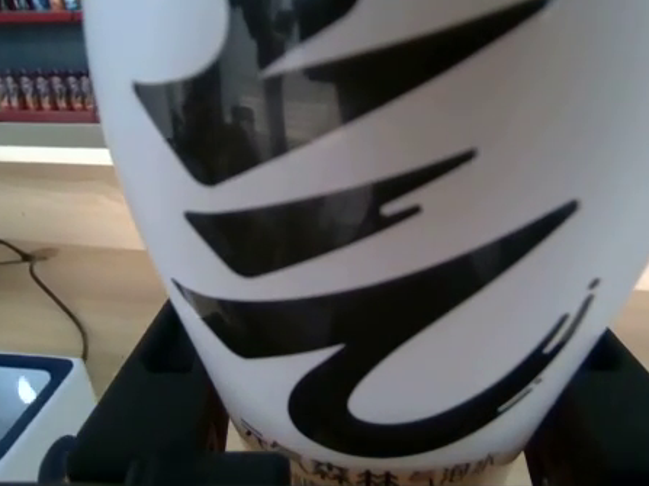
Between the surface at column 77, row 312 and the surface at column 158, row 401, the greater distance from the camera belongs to the surface at column 77, row 312.
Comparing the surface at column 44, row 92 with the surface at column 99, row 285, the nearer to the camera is the surface at column 99, row 285.
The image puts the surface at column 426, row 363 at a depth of 2.4 inches.
